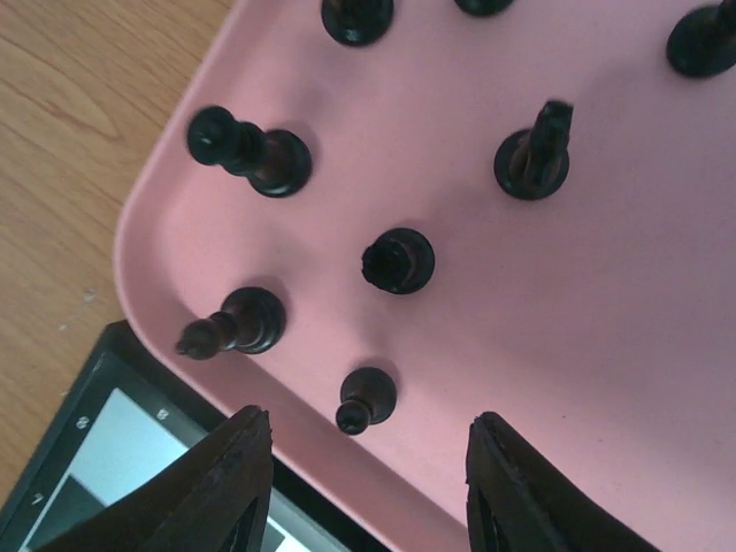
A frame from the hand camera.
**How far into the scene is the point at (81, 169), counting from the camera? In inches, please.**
5.8 in

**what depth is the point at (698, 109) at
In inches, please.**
4.2 in

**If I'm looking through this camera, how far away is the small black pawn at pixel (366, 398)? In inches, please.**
4.6 in

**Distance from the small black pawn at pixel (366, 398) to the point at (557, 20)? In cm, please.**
10.7 cm

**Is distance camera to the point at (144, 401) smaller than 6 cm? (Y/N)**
N

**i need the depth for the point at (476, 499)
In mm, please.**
86 mm

